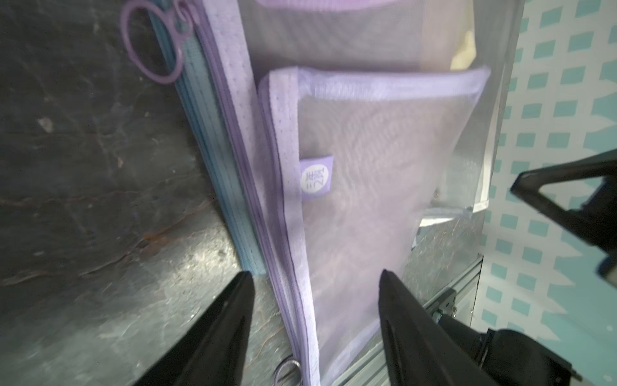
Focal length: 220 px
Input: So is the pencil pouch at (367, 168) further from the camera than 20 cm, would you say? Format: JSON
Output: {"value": false}
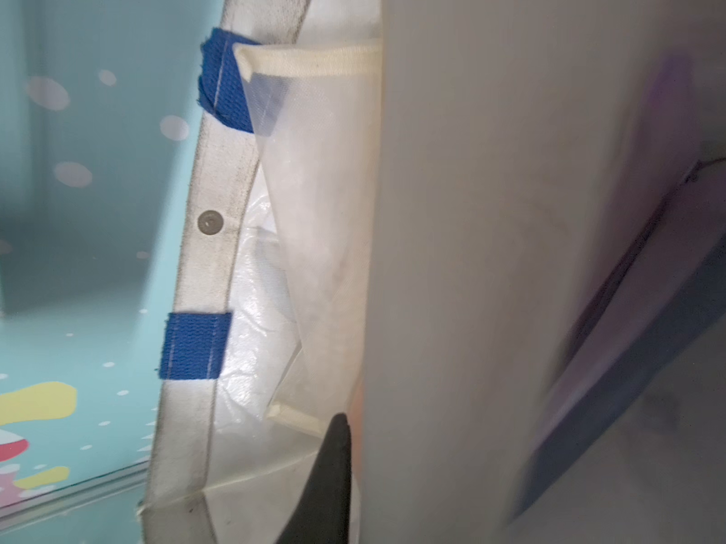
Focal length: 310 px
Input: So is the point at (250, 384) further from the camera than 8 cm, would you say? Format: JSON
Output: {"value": true}
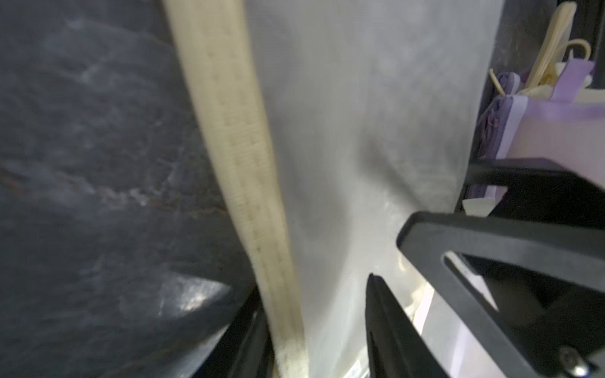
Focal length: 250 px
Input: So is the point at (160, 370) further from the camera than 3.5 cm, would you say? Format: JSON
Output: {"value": true}
